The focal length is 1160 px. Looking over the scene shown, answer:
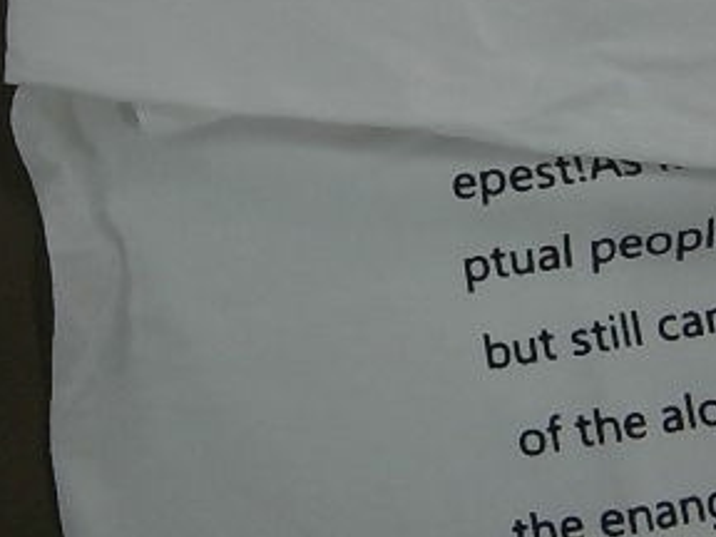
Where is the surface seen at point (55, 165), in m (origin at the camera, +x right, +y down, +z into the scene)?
(-0.076, -0.026, 0.286)

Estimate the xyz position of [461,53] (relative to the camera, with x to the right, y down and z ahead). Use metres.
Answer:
(0.027, -0.056, 0.298)

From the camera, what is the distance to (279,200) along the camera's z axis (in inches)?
11.44

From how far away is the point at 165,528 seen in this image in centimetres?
28.2

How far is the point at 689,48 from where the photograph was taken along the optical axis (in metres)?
0.304

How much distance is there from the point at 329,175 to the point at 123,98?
0.183 feet

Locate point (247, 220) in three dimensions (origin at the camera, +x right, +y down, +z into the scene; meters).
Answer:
(-0.028, -0.012, 0.289)

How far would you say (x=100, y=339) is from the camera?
28.3cm

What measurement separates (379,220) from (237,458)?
0.224ft

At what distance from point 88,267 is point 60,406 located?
0.113ft

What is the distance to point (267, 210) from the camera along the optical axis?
0.952 feet

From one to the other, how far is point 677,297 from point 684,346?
1.2cm

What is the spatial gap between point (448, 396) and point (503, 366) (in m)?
0.016

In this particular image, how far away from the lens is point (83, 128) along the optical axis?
0.943 feet

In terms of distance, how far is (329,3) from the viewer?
11.65 inches

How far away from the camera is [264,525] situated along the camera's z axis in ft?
0.933

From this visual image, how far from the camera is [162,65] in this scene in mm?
290

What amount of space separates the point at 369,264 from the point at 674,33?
0.101 metres
